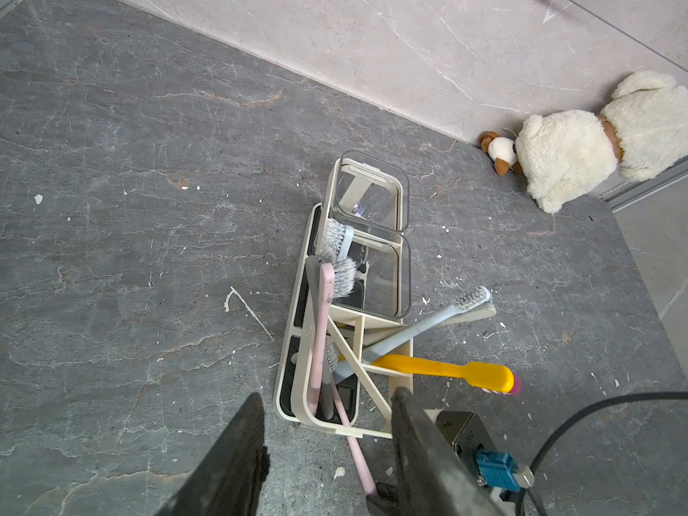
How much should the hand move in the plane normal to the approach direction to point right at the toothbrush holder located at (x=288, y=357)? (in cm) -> Left: 4.0 cm and down: 13.0 cm
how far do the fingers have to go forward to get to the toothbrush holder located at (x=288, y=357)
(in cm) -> 14.4 cm
